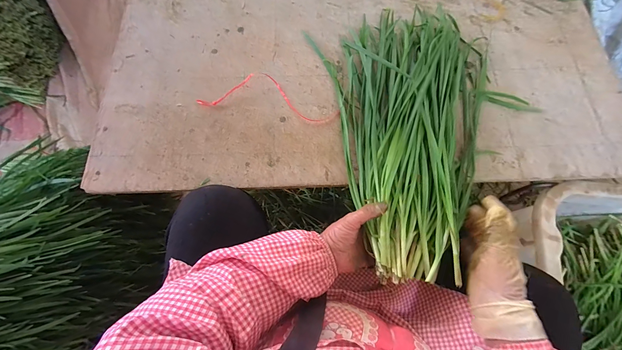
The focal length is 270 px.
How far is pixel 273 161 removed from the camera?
0.441 m

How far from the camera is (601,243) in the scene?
1.710ft

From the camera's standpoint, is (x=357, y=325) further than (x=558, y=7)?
No

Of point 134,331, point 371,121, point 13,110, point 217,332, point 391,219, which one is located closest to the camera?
point 134,331

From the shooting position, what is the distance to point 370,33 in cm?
51.1

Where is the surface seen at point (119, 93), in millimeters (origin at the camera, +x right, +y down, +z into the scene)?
(-335, -143, 469)

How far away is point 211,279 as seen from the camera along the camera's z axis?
11.60 inches

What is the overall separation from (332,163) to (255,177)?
0.127m

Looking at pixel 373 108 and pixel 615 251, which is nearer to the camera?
pixel 373 108

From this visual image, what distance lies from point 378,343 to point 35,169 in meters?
0.747

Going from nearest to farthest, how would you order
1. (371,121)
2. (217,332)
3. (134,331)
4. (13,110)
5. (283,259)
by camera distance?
1. (134,331)
2. (217,332)
3. (283,259)
4. (371,121)
5. (13,110)

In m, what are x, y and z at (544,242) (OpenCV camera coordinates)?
(0.358, 0.104, 0.412)

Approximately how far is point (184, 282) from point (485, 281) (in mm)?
333

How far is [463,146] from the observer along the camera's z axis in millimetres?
432

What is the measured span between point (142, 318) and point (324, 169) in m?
0.296

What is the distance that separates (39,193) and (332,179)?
0.580 meters

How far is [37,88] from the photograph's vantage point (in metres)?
0.914

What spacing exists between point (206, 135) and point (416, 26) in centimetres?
43.4

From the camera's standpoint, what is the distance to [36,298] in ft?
1.458

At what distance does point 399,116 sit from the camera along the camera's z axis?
0.412m

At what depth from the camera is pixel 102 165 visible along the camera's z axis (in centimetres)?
43.8

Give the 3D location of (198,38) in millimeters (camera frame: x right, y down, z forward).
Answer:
(-216, -261, 513)

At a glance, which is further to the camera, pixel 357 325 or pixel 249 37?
pixel 249 37
